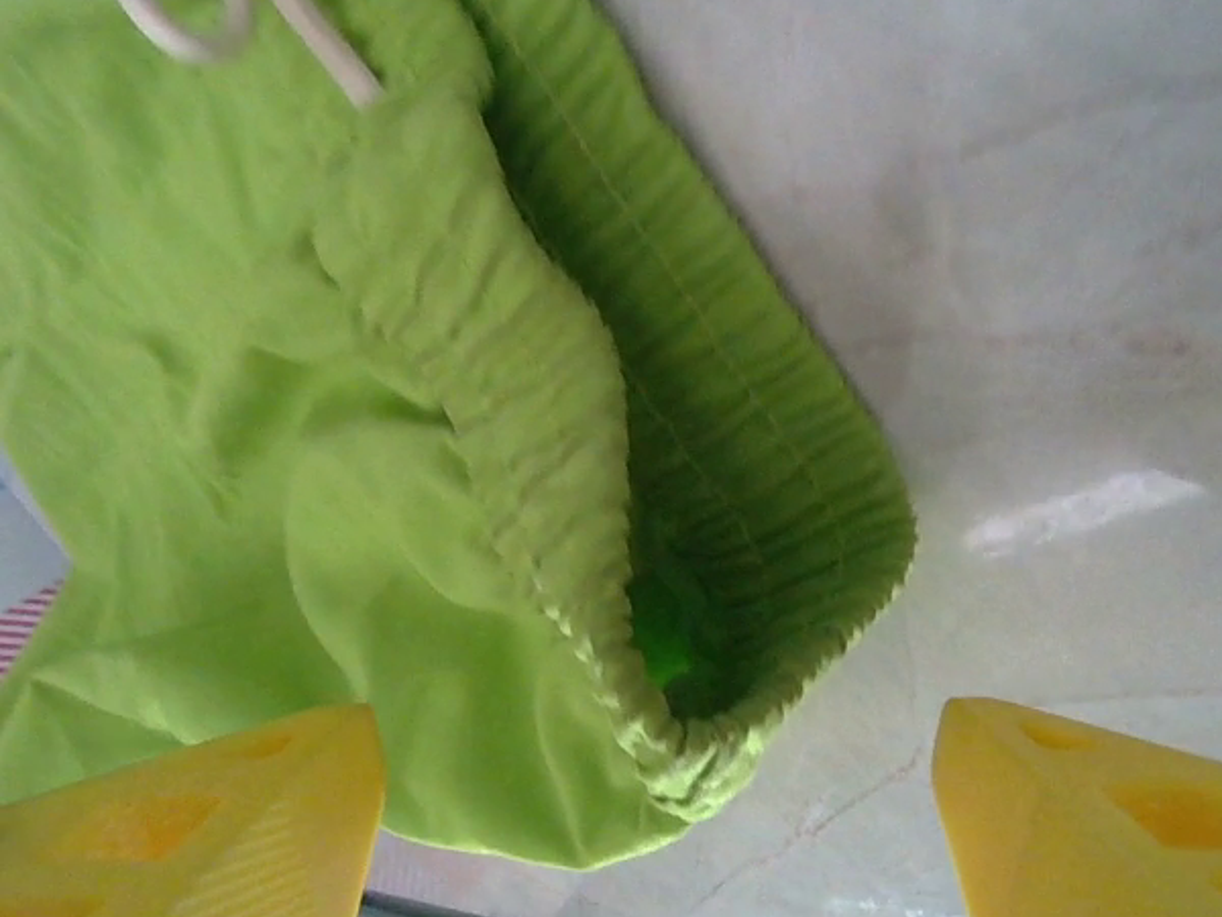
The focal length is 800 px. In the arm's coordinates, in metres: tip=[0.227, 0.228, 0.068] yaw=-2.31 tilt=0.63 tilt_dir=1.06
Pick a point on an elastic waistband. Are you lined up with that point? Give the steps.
Elastic waistband: at (756, 561)
Going straight down, the gripper lands at: (665, 729)
Gap right in the image ~ -0.012 m (measured in the arm's xy plane; from this camera angle, the point appears right of the landing spot)
Gap up in the image ~ -0.014 m (measured in the arm's xy plane; from this camera angle, the point appears above the landing spot)
Image right, in the arm's axes = (cos(yaw), sin(yaw)) = (cos(-2.31), sin(-2.31)) = (-0.674, -0.739)
Image up, in the arm's axes = (-sin(yaw), cos(yaw)) = (0.739, -0.674)
Move = gap right * image right + gap up * image up = -0.012 * (-0.674, -0.739) + (-0.014) * (0.739, -0.674) = (-0.002, 0.018) m
New position = tip + move = (0.227, 0.228) + (-0.002, 0.018) = (0.225, 0.246) m
Distance to move = sqrt((-0.002)**2 + 0.018**2) = 0.018 m
Lined up (within 0.02 m)? 0.018 < 0.02, so yes
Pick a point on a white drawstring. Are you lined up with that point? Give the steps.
White drawstring: at (237, 9)
Going straight down, the gripper lands at: (665, 729)
Gap right in the image ~ -0.094 m
Gap up in the image ~ 0.069 m
Image right, in the arm's axes = (cos(yaw), sin(yaw)) = (cos(-2.31), sin(-2.31)) = (-0.674, -0.739)
Image up, in the arm's axes = (-sin(yaw), cos(yaw)) = (0.739, -0.674)
Move = gap right * image right + gap up * image up = -0.094 * (-0.674, -0.739) + 0.069 * (0.739, -0.674) = (0.114, 0.023) m
New position = tip + move = (0.227, 0.228) + (0.114, 0.023) = (0.341, 0.251) m
Distance to move = sqrt(0.114**2 + 0.023**2) = 0.116 m
Lined up (within 0.02 m)? 0.116 >= 0.02, so no
